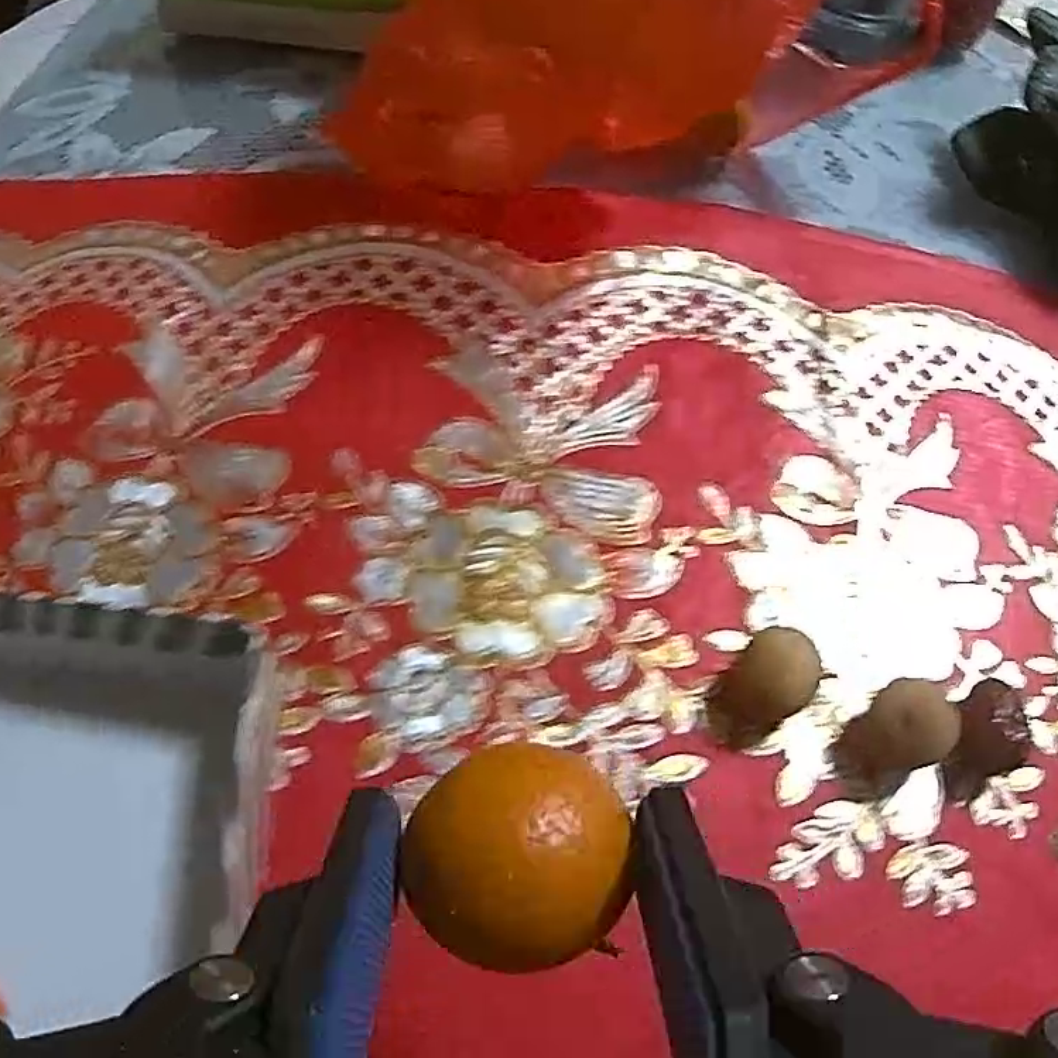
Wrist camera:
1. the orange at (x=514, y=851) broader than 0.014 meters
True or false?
True
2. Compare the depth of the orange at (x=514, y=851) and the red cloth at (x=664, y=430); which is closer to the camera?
The nearer one is the orange.
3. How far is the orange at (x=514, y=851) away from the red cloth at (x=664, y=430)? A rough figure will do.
Roughly 18 centimeters in a straight line.
